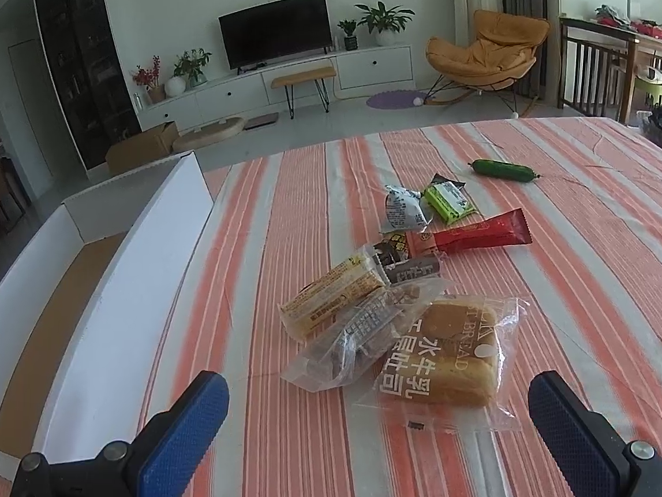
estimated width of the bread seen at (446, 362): 73 mm
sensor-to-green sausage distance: 477 mm
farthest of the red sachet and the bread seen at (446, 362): the red sachet
